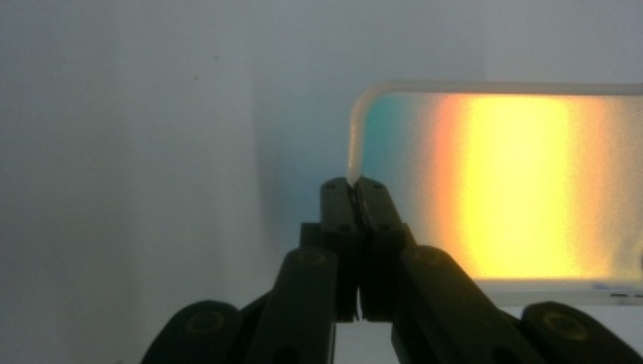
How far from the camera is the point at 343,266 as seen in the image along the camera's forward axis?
75mm

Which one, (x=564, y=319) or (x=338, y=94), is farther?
(x=338, y=94)

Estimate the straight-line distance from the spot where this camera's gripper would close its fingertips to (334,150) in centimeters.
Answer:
5.1

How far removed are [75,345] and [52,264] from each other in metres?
0.03

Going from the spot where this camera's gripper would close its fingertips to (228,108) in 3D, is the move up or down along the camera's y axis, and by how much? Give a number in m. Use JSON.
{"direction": "up", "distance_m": 0.037}

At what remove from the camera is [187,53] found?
0.13 m

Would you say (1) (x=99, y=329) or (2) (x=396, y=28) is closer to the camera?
(1) (x=99, y=329)

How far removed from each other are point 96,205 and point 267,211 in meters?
0.07

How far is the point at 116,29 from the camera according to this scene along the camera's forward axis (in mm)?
121

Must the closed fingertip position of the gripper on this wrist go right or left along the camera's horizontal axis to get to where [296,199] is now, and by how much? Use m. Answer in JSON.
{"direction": "left", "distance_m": 0.020}

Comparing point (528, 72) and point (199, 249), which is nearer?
point (199, 249)

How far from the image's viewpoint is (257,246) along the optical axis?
150 millimetres

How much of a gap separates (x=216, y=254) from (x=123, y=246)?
0.04 metres

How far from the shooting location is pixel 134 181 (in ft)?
0.42

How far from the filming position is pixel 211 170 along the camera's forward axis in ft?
0.46

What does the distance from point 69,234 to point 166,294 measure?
43mm

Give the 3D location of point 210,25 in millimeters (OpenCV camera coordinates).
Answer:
(-45, -63, 133)

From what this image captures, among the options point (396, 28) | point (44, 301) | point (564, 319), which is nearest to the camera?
point (564, 319)

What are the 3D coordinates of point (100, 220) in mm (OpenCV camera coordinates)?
(-84, 15, 126)

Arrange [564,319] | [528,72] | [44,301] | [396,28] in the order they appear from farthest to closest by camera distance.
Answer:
[528,72], [396,28], [44,301], [564,319]

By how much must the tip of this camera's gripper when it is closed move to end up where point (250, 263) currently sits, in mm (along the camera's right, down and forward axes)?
(-41, 30, 37)

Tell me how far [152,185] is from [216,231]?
32 millimetres

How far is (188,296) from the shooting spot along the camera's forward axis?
0.14 m

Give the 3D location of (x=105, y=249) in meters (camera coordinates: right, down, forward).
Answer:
(-0.084, 0.026, 0.127)

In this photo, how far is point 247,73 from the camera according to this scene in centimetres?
14.1

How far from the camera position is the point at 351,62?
0.517 ft
